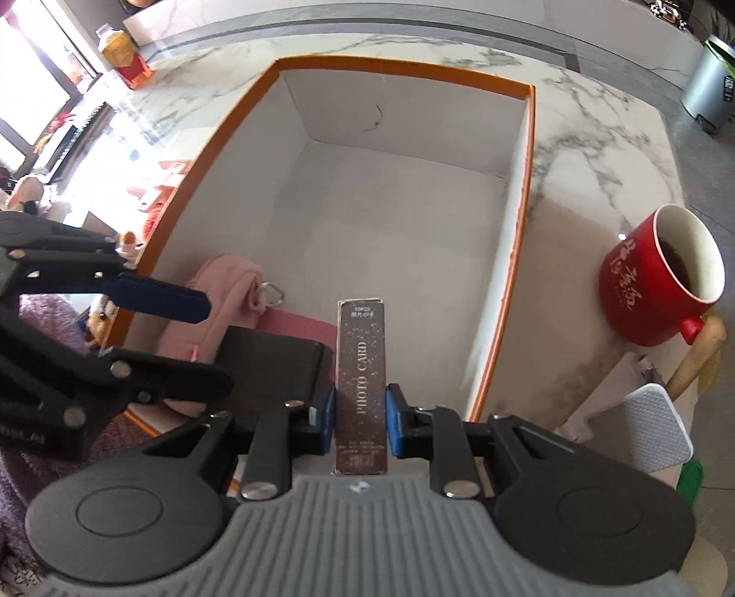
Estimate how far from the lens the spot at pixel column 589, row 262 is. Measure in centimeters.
24.6 centimeters from the camera.

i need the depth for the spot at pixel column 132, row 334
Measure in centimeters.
Roughly 19.1 centimeters from the viewpoint.

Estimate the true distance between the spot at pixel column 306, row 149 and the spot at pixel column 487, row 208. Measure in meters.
roughly 0.191 meters

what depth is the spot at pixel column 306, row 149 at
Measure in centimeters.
Depth: 32.5 centimeters.

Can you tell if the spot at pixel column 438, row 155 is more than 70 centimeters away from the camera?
no

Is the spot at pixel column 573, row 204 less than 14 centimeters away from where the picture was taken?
no

